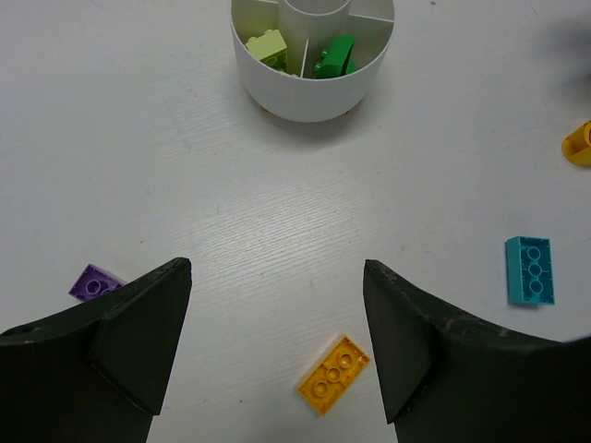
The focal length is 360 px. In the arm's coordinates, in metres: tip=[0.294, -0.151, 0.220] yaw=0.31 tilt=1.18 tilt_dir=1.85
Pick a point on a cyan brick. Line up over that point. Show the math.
Cyan brick: at (531, 269)
Going straight down, the gripper lands at: (270, 304)
Offset right in the picture ≈ 0.253 m
Offset up in the picture ≈ 0.032 m
Picture right, in the arm's axes = (cos(yaw), sin(yaw)) = (cos(0.31), sin(0.31)) = (0.952, 0.305)
Picture up, in the arm's axes = (-sin(yaw), cos(yaw)) = (-0.305, 0.952)
Move = offset right × picture right + offset up × picture up = 0.253 × (0.952, 0.305) + 0.032 × (-0.305, 0.952) = (0.231, 0.108) m
Goal = tip + move = (0.294, -0.151) + (0.231, 0.108) = (0.525, -0.043) m
Length of the move = √(0.231² + 0.108²) = 0.255 m
Already lined up (within 0.02 m)? 0.255 ≥ 0.02, so no
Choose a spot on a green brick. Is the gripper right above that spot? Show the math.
Green brick: at (334, 56)
Going straight down, the gripper lands at: (270, 304)
Offset right in the picture ≈ 0.047 m
Offset up in the picture ≈ 0.191 m
Picture right, in the arm's axes = (cos(yaw), sin(yaw)) = (cos(0.31), sin(0.31)) = (0.952, 0.305)
Picture up, in the arm's axes = (-sin(yaw), cos(yaw)) = (-0.305, 0.952)
Move = offset right × picture right + offset up × picture up = 0.047 × (0.952, 0.305) + 0.191 × (-0.305, 0.952) = (-0.014, 0.196) m
Goal = tip + move = (0.294, -0.151) + (-0.014, 0.196) = (0.280, 0.045) m
Length of the move = √((-0.014)² + 0.196²) = 0.196 m
Lined up (within 0.02 m)? 0.196 ≥ 0.02, so no
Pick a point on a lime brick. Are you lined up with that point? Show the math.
Lime brick: at (265, 47)
Going straight down, the gripper lands at: (270, 304)
Offset right in the picture ≈ -0.010 m
Offset up in the picture ≈ 0.209 m
Picture right, in the arm's axes = (cos(yaw), sin(yaw)) = (cos(0.31), sin(0.31)) = (0.952, 0.305)
Picture up, in the arm's axes = (-sin(yaw), cos(yaw)) = (-0.305, 0.952)
Move = offset right × picture right + offset up × picture up = -0.010 × (0.952, 0.305) + 0.209 × (-0.305, 0.952) = (-0.073, 0.196) m
Goal = tip + move = (0.294, -0.151) + (-0.073, 0.196) = (0.221, 0.045) m
Length of the move = √((-0.073)² + 0.196²) = 0.209 m
Lined up (within 0.02 m)? 0.209 ≥ 0.02, so no
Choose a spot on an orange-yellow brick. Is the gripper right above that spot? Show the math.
Orange-yellow brick: at (332, 374)
Going straight down, the gripper lands at: (270, 304)
Offset right in the picture ≈ 0.056 m
Offset up in the picture ≈ -0.061 m
Picture right, in the arm's axes = (cos(yaw), sin(yaw)) = (cos(0.31), sin(0.31)) = (0.952, 0.305)
Picture up, in the arm's axes = (-sin(yaw), cos(yaw)) = (-0.305, 0.952)
Move = offset right × picture right + offset up × picture up = 0.056 × (0.952, 0.305) + (-0.061) × (-0.305, 0.952) = (0.072, -0.041) m
Goal = tip + move = (0.294, -0.151) + (0.072, -0.041) = (0.366, -0.192) m
Length of the move = √(0.072² + (-0.041)²) = 0.083 m
Lined up (within 0.02 m)? 0.083 ≥ 0.02, so no
